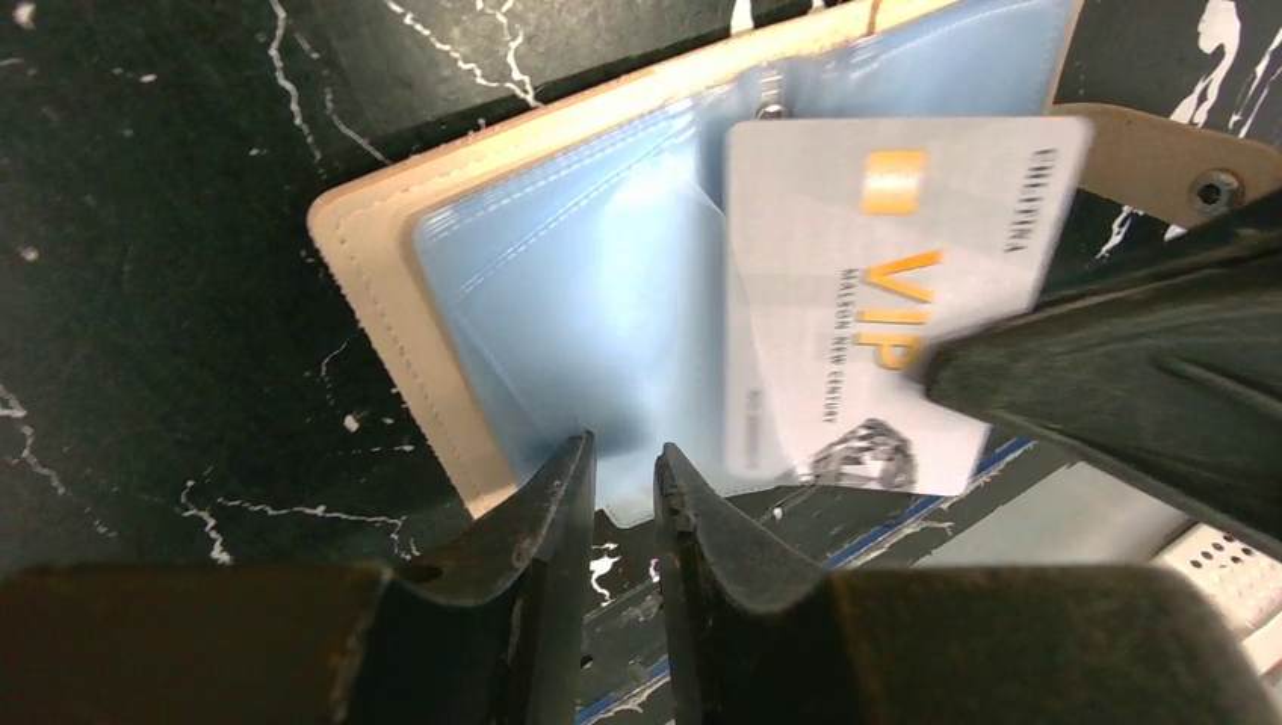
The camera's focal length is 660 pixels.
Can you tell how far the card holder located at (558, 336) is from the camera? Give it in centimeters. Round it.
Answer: 12
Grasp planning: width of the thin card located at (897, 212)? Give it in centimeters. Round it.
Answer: 5
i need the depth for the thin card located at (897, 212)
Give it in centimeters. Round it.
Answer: 11
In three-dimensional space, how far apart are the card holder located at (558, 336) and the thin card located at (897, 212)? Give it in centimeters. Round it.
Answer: 6
